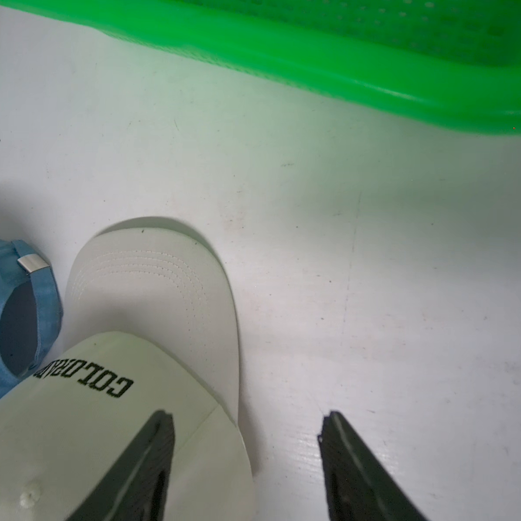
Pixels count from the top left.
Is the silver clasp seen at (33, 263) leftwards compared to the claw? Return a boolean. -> True
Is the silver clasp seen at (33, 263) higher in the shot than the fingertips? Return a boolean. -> True
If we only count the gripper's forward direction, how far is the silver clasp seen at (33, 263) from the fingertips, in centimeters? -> 18.0 cm
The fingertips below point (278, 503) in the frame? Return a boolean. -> False
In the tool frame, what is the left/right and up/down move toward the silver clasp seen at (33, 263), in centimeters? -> Left by 19.7 cm, then down by 3.8 cm
